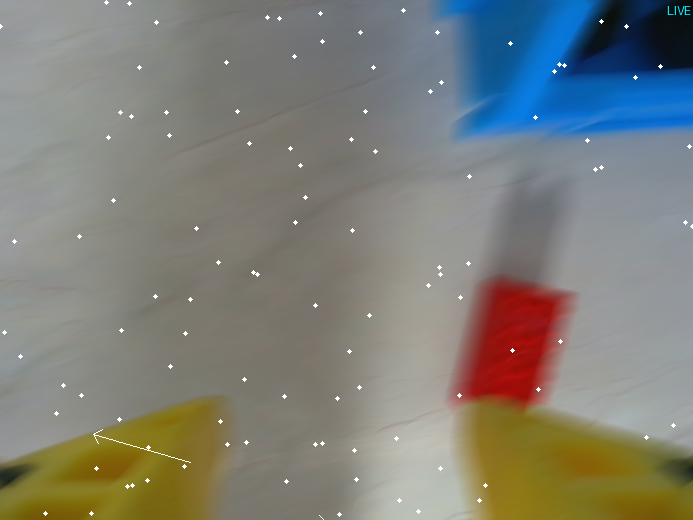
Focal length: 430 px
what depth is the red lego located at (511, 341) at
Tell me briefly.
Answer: Depth: 192 mm.
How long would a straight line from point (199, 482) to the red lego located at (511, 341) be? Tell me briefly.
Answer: I'd say 154 mm.
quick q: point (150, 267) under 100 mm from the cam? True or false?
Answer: False
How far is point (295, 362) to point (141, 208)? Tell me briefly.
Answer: ~100 mm
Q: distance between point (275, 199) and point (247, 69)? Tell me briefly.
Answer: Straight line: 59 mm.
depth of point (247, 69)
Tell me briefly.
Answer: Maybe 189 mm.
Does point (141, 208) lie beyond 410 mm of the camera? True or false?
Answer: False
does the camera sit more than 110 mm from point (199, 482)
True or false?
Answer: False
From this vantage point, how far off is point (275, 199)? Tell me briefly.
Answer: Around 195 mm.
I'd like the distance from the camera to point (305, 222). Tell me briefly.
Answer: The camera is 198 mm from point (305, 222).
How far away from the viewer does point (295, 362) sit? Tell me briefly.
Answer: 204 mm.
